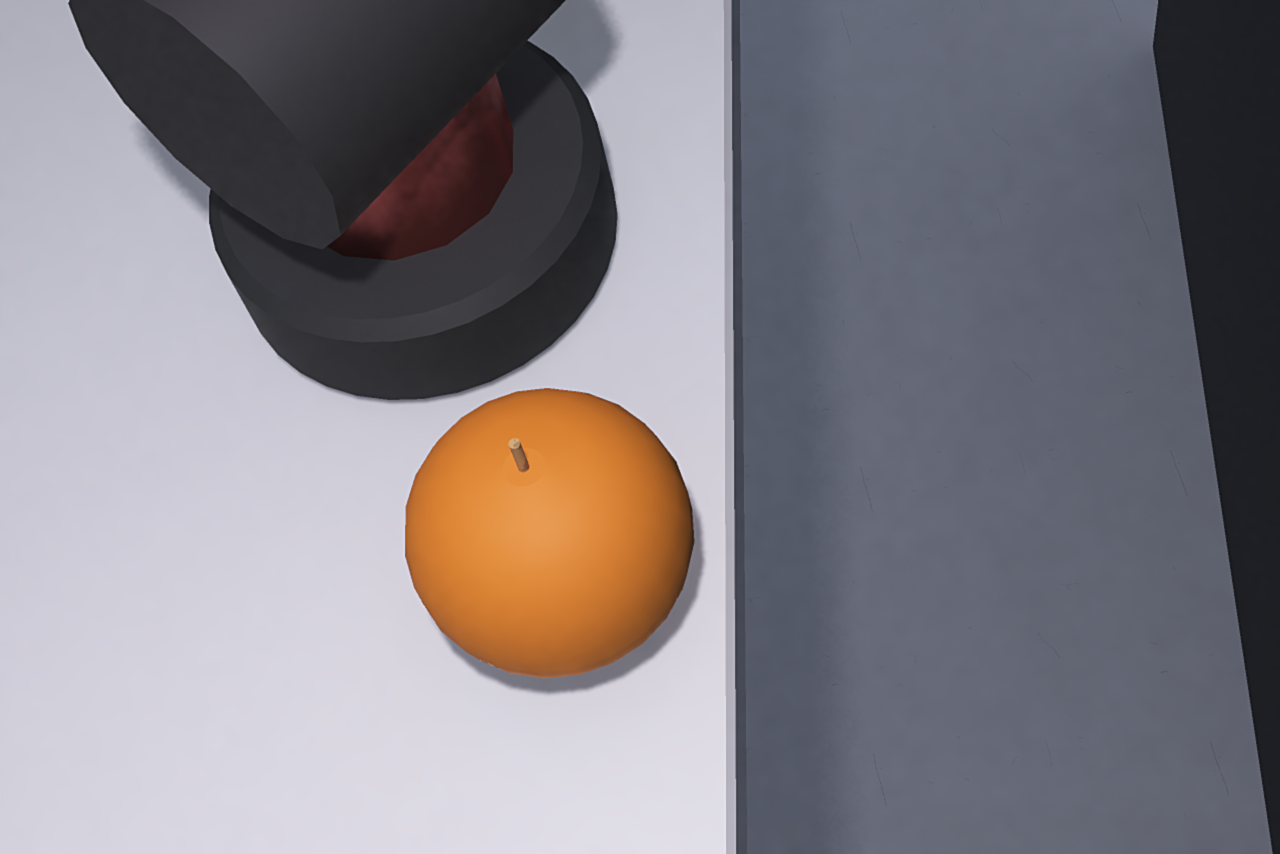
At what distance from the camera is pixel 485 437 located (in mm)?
422

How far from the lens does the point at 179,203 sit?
1.785 feet

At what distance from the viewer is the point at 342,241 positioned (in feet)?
1.56

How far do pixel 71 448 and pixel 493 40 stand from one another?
16.4cm

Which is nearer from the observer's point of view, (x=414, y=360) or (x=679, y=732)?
(x=679, y=732)

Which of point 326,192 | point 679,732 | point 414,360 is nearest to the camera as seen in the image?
point 326,192

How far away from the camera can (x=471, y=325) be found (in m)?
0.47

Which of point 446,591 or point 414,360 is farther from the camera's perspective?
point 414,360

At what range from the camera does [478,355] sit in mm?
484

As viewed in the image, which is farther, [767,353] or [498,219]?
[767,353]

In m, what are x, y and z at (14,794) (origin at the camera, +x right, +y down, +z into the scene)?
(-0.147, 0.086, 0.459)

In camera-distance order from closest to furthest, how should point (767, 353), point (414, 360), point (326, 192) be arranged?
point (326, 192) → point (414, 360) → point (767, 353)

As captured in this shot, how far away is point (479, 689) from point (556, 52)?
193 mm

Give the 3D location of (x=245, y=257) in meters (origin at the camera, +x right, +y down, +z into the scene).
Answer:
(-0.098, -0.042, 0.486)

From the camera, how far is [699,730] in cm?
44.3

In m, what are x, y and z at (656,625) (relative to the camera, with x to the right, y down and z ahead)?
(0.004, 0.044, 0.433)

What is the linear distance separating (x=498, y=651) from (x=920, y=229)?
121.9 centimetres

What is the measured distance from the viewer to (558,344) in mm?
502

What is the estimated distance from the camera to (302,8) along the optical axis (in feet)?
1.31

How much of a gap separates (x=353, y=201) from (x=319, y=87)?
0.099 ft

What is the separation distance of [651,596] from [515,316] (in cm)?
9.2

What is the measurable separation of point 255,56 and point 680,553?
5.42 inches

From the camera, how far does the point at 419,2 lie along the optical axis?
412 millimetres
